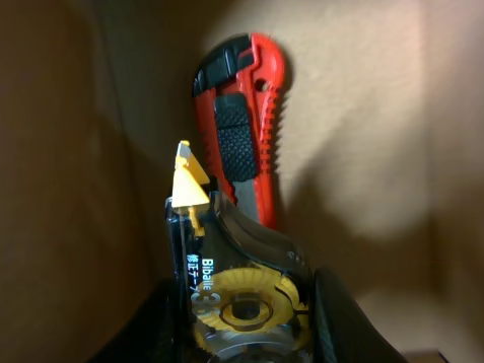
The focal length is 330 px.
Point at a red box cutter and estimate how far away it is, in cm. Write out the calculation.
Position in the image: (239, 74)
Opposite edges: (198, 127), (271, 131)
Span in the image = √((271 − 198)² + (131 − 127)²) = 73 px
Real span ≈ 2.9 cm
Distance = focal length × real span / span in the image = 330 × 2.9 / 73 = 13.1 cm
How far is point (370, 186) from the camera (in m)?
0.15
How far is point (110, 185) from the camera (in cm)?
13.2
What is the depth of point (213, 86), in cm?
12.4
